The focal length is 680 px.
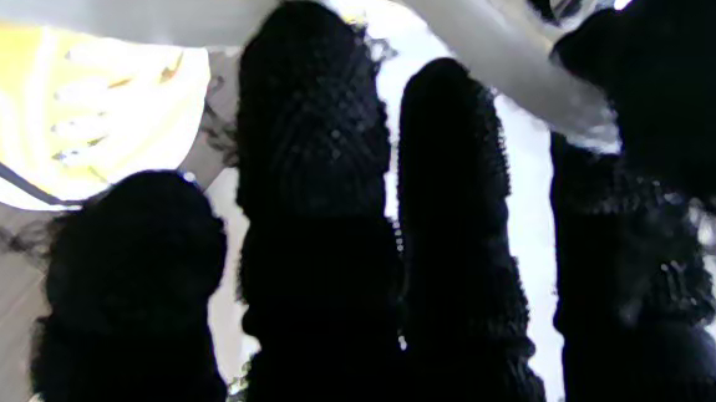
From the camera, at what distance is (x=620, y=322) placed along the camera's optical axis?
0.111 m

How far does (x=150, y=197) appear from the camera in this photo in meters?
0.093

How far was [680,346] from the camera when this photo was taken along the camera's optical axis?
10.9 centimetres

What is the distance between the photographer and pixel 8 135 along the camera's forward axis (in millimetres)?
171

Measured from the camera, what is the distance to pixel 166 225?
9.1cm

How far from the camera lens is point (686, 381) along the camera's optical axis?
10.7 cm

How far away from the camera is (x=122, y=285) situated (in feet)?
0.295

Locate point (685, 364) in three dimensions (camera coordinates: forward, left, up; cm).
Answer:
(10.8, -5.3, -2.6)

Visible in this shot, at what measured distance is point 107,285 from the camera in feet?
0.295

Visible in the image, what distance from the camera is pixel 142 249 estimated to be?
0.090m
